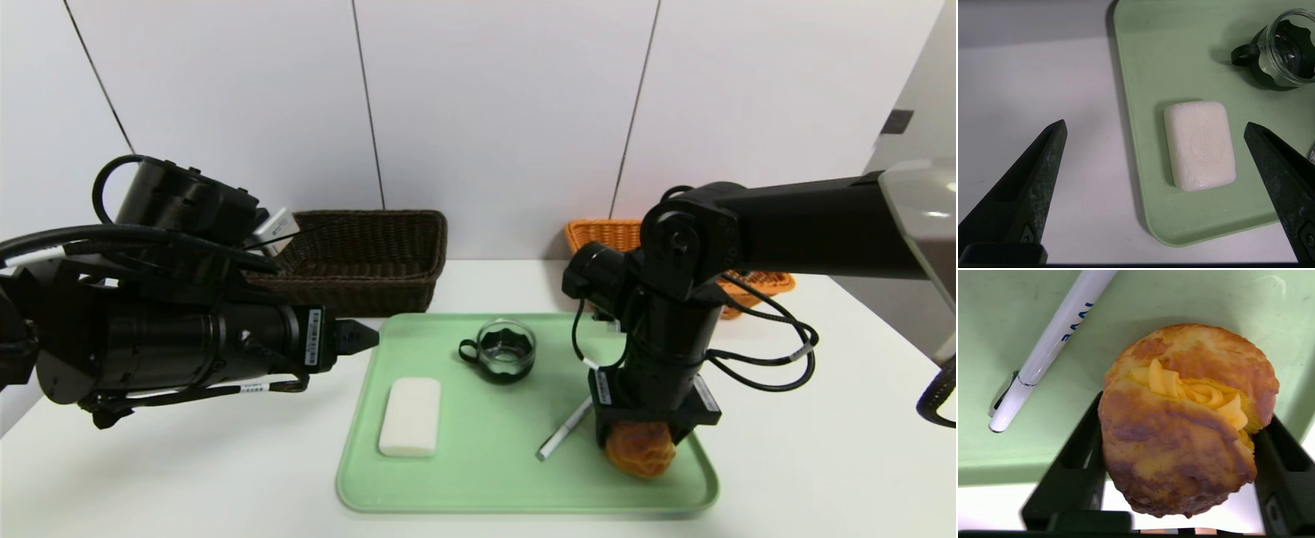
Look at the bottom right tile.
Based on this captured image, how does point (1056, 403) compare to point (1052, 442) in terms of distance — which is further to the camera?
point (1052, 442)

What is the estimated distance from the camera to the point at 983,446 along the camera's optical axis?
16.5cm

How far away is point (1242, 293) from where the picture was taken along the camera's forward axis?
89 mm

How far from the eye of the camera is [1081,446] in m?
0.092

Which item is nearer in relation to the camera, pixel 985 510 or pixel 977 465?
pixel 977 465

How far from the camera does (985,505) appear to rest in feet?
0.768

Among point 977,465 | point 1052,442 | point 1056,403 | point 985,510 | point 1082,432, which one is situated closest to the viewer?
point 1082,432

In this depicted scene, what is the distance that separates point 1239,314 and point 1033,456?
0.154 m

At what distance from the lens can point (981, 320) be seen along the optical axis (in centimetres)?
10.4

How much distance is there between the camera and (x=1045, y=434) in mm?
153

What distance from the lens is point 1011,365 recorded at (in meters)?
0.119

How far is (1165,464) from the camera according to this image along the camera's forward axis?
76mm

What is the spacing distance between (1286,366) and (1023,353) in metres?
0.123

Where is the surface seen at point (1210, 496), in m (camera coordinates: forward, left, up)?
(0.078, -0.025, -0.031)

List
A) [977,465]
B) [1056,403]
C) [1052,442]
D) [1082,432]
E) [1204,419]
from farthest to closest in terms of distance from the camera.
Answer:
[977,465], [1052,442], [1056,403], [1082,432], [1204,419]

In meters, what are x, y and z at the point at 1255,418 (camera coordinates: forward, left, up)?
(0.085, -0.043, -0.005)

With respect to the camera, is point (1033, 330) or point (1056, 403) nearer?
point (1033, 330)

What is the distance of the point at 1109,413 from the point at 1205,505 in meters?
0.048

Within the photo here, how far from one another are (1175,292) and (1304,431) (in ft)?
0.340

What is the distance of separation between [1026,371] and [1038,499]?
6.2 centimetres

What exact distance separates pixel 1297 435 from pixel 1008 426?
0.170 meters

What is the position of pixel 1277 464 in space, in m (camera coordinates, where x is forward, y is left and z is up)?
(0.077, -0.047, -0.020)

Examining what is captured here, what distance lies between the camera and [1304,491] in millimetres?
68
